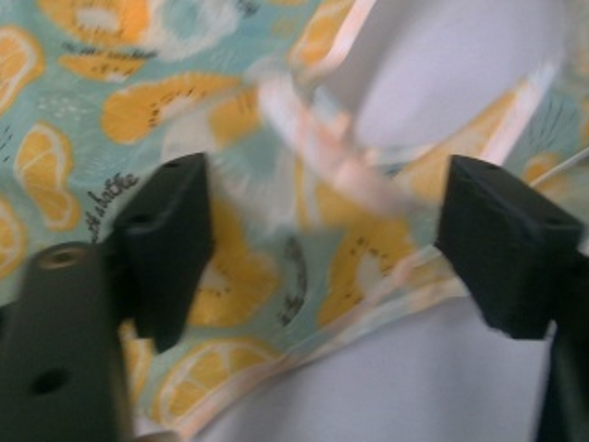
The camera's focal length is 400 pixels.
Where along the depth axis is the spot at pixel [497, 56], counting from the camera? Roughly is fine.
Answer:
174 millimeters from the camera.
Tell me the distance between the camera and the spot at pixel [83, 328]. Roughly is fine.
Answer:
Roughly 61 millimeters from the viewpoint.
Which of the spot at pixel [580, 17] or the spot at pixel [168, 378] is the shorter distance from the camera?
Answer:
It looks like the spot at pixel [168, 378] is nearer.
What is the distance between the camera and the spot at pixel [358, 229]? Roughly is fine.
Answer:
About 131 millimeters.
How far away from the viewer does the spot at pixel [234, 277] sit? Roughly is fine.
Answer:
Around 126 millimeters.
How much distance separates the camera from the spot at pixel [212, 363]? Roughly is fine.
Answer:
Approximately 120 millimeters.
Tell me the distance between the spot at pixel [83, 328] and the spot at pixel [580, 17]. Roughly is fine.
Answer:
Roughly 222 millimeters.
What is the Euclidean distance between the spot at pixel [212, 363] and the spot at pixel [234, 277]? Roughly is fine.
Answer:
~27 millimeters
